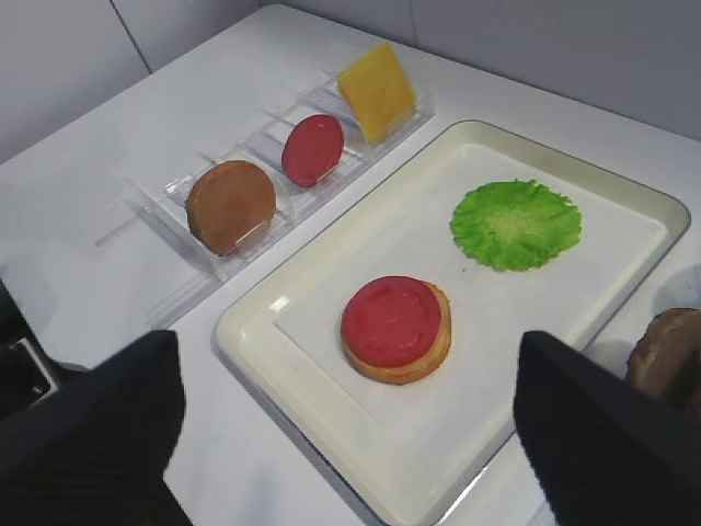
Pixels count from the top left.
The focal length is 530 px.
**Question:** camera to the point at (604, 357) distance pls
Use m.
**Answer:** It's roughly 0.413 metres from the lens.

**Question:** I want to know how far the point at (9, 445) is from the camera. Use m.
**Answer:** Roughly 0.071 metres.

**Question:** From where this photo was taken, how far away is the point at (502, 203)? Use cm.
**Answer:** The depth is 53.1 centimetres.

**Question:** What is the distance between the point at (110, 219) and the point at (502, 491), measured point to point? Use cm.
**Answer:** Best guess: 52.5 centimetres.

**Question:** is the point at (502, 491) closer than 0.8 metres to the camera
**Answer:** yes

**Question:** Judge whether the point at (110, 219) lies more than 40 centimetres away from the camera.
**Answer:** yes

